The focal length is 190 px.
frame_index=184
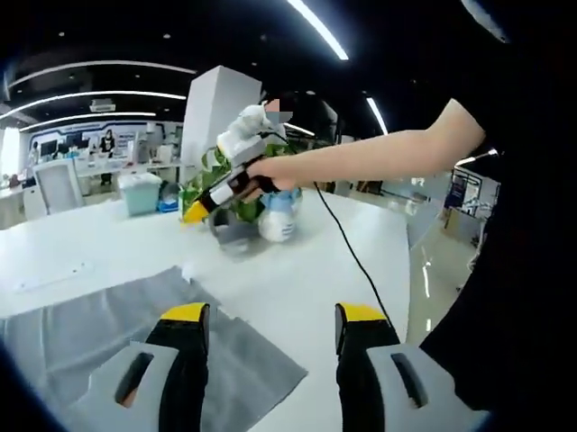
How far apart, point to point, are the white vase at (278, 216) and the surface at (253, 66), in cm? 343.1cm
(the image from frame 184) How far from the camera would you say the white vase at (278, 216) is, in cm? 54.8cm
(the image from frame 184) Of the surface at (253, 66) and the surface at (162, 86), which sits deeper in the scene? the surface at (162, 86)
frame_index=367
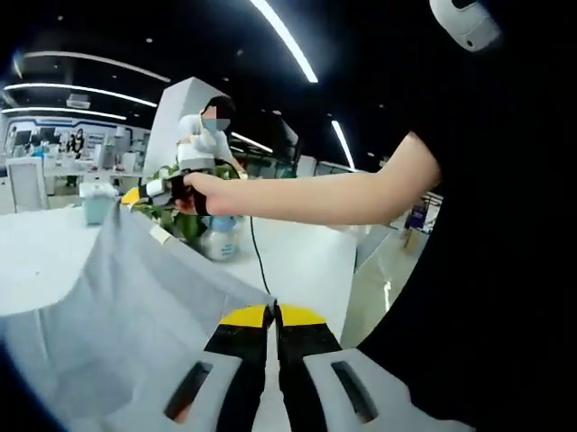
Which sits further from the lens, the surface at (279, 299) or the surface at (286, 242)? the surface at (286, 242)
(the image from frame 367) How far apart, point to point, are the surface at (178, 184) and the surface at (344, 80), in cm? 300.3cm
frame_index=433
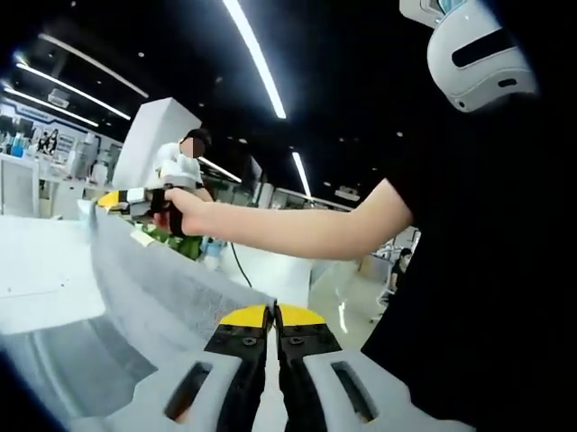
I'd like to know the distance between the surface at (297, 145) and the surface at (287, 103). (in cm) 125.3cm
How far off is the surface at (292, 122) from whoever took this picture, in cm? 305.1cm
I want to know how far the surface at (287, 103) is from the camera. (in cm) 257.1cm
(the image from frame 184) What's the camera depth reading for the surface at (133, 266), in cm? 33.0cm
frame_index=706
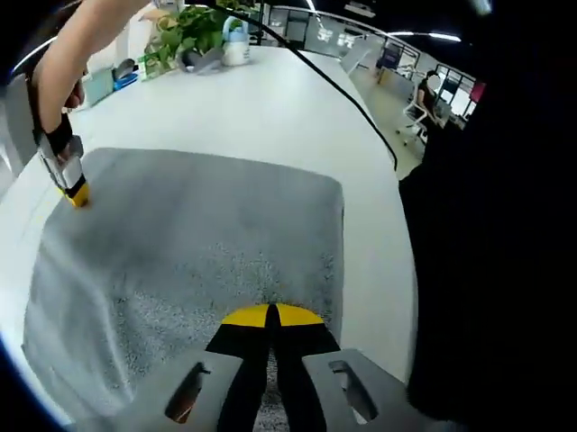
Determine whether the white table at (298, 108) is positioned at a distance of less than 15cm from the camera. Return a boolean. false
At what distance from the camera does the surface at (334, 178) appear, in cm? 20.1cm
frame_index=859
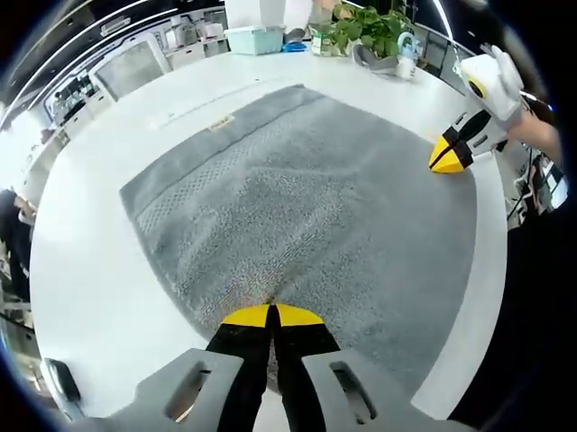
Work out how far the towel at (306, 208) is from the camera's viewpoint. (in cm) 15.7cm
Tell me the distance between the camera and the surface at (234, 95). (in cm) 29.5cm
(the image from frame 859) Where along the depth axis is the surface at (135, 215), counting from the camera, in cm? 16.2cm
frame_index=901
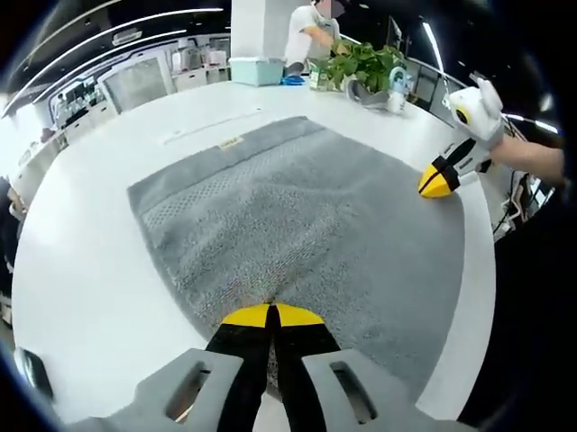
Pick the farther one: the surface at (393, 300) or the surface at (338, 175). the surface at (338, 175)
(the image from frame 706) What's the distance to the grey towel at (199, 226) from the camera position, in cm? 14.3cm
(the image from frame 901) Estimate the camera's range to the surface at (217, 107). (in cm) 41.5cm
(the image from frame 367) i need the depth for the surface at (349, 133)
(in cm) 393.3cm
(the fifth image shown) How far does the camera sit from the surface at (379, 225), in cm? 14.7cm
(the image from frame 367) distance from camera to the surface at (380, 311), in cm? 195.2cm
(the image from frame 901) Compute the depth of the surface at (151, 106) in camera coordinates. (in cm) 51.7cm
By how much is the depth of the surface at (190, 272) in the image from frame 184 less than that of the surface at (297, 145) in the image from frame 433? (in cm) 340.2cm
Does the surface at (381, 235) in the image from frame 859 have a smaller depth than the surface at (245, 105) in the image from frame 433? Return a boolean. true
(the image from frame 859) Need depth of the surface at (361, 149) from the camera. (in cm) 19.7cm
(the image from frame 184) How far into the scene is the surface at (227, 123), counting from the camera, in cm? 292.4cm
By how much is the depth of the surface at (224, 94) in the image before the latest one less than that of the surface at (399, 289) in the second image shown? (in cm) 225.1cm
